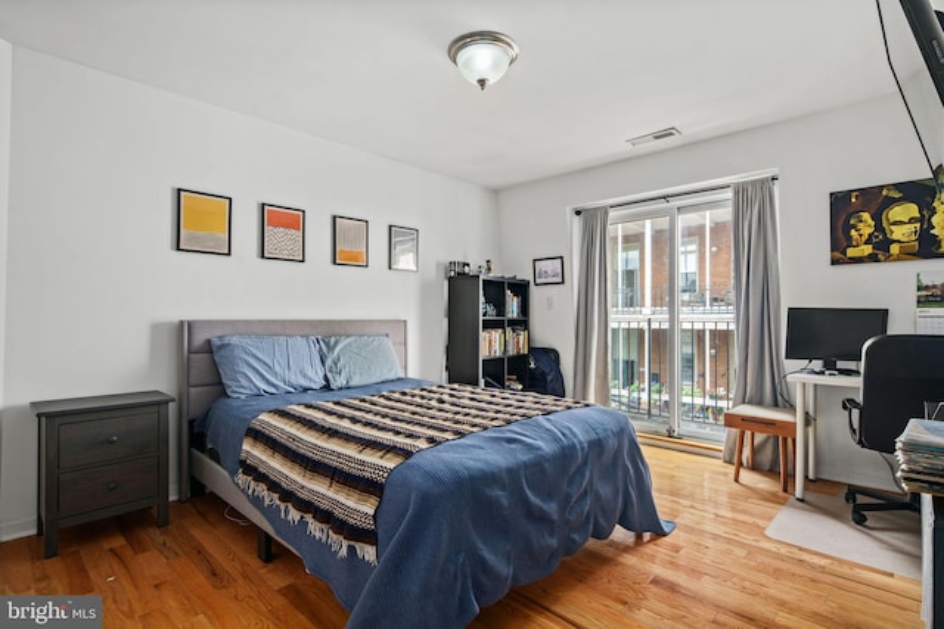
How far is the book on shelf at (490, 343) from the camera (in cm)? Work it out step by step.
Endpoints: (492, 328), (492, 357)
Actual size ≈ 28.0 cm
Apparent size = 357 − 328 = 29 px
Focal length ≈ 470 px
Distance from the camera = focal length × actual size ÷ apparent size = 470 × 28.0 ÷ 29 = 453.8 cm
